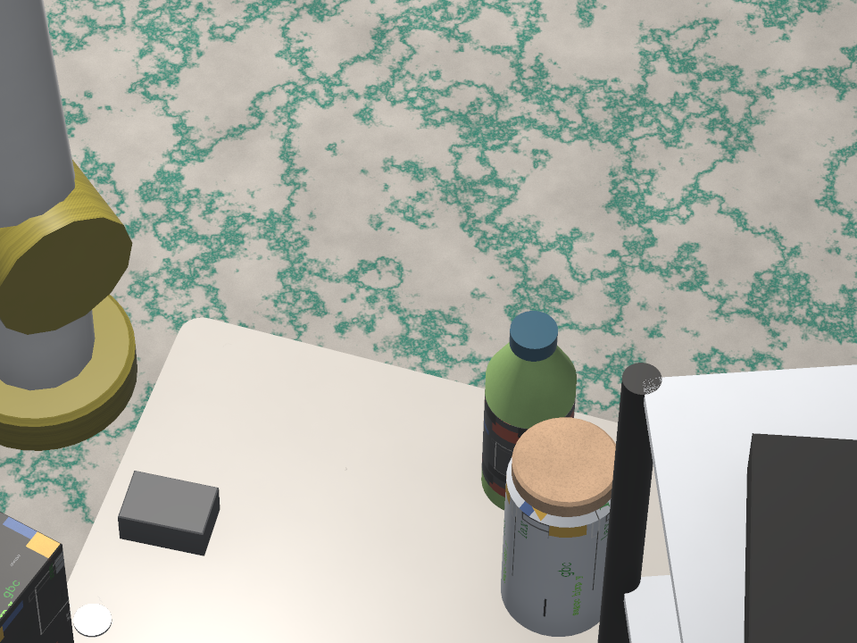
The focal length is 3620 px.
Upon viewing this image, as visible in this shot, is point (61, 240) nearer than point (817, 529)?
No

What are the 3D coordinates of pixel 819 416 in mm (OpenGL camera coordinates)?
(208, -51, -1925)

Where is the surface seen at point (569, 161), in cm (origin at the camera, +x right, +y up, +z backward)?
(9.9, 11.3, -254.9)

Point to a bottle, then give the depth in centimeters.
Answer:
[522,394], 226.7 centimeters

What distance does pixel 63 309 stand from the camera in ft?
7.529

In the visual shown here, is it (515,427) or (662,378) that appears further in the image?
(515,427)

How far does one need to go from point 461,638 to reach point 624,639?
201 millimetres

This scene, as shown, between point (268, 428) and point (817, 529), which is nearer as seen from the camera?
point (817, 529)

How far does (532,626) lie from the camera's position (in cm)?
229.5

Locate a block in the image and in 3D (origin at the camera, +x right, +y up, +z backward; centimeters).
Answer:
(169,513), at (-16.7, -12.3, -232.7)

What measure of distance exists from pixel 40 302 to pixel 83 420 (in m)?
0.126

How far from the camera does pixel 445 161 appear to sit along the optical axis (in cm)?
254.7

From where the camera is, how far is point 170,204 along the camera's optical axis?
2.520 m

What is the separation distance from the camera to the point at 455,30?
2.622 m

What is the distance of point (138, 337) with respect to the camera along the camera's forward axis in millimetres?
2449

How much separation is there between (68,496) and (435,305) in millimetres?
289

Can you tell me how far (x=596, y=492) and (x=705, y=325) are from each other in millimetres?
301

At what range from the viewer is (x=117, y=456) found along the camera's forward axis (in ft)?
7.837

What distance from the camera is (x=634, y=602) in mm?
2082
